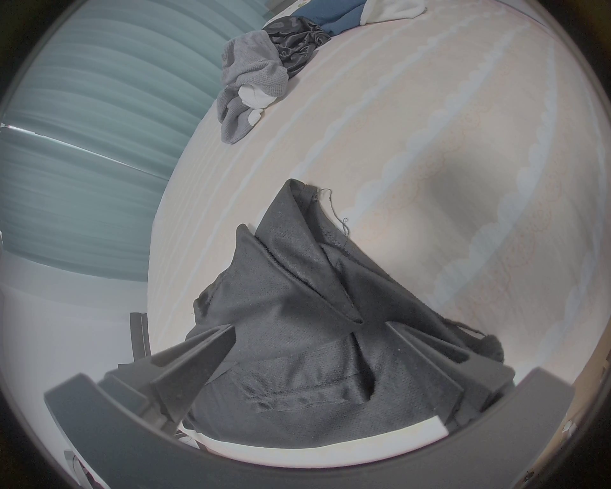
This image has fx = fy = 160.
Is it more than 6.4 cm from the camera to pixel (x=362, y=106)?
Yes.
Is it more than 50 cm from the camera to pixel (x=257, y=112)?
No.
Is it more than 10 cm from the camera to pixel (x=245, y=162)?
Yes.
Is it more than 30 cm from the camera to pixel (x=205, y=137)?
Yes.
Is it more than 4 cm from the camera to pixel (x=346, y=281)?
Yes.
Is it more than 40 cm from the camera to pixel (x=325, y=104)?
No.
